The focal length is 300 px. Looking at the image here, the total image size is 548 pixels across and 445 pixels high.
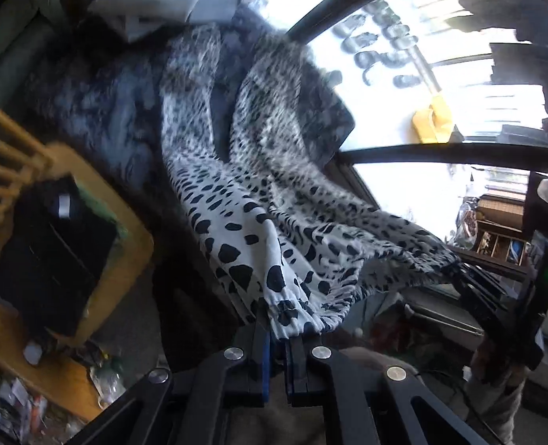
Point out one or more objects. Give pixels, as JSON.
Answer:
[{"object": "black folded garment", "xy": [52, 249]}, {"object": "yellow wooden chair", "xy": [135, 241]}]

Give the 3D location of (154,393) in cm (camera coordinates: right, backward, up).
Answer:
(-3.1, -5.3, -4.2)

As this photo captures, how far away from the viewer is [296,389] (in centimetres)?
6.5

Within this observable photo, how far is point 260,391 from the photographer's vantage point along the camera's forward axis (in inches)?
2.51

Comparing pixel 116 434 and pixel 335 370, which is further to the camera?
pixel 335 370

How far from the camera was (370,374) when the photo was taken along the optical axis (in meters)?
0.065

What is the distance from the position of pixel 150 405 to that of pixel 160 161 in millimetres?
604

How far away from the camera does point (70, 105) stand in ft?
1.510

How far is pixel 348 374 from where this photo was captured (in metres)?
0.063

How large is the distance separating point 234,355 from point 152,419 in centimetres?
3.4

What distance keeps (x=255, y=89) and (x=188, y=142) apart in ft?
0.774

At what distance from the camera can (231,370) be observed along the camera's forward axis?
68 millimetres

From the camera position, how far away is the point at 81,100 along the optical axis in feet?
1.540

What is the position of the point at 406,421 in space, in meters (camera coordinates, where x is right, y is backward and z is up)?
(0.029, -0.042, -0.043)

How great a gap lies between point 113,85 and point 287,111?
456 mm

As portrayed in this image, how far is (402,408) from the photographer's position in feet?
0.152
